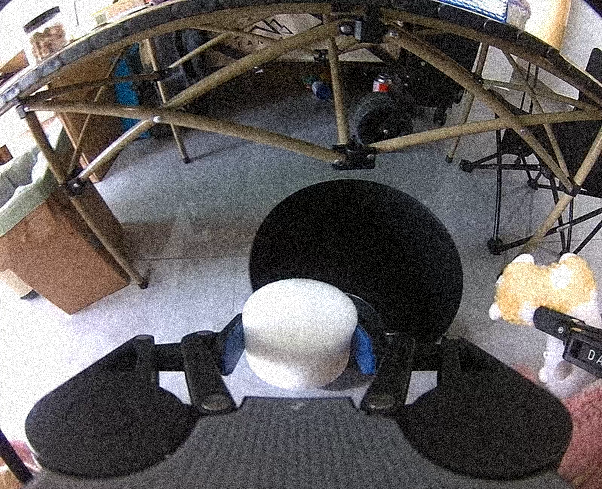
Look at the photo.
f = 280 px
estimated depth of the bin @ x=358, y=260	16.7 inches
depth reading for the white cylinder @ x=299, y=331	4.6 inches
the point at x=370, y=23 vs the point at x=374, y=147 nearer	the point at x=370, y=23
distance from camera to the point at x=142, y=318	20.2 inches
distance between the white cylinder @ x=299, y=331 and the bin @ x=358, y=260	12.6 inches
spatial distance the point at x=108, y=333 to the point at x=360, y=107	33.9 inches
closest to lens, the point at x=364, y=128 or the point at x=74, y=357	the point at x=74, y=357
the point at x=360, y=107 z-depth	28.2 inches
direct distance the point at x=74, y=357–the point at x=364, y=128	37.2 inches
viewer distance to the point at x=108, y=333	19.3 inches
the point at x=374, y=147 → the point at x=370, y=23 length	5.6 inches
